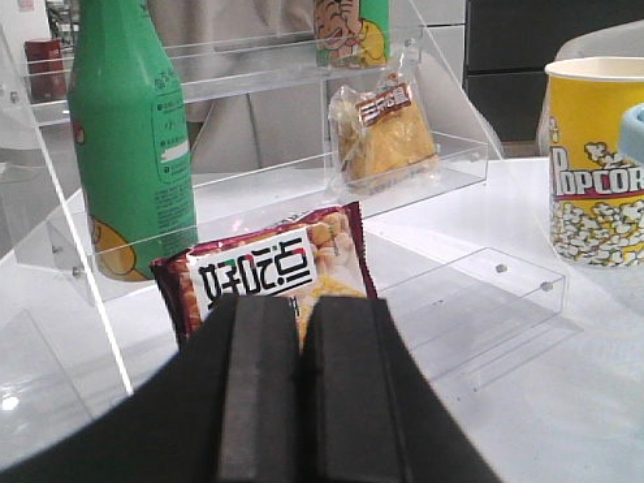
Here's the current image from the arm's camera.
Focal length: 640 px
The wrapped bread at <380, 134> is it farther from camera than the maroon-edged cracker packet at <269, 271>?
Yes
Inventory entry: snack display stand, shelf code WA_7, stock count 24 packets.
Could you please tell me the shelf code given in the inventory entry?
The shelf code is WA_7.
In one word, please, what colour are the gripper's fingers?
Black
Is the surface at <203, 331> or the surface at <638, 89> the nearer one?
surface at <203, 331>
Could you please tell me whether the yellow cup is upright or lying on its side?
The yellow cup is upright.
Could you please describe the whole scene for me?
Several packaged items are arranged on and around a clear, tiered display stand on a pale surface. There is a green container on the left, a snack packet with Chinese writing in the middle, another wrapped snack behind it, and a yellow popcorn cup on the right. Dark gripper fingers reach in from the bottom of the view.
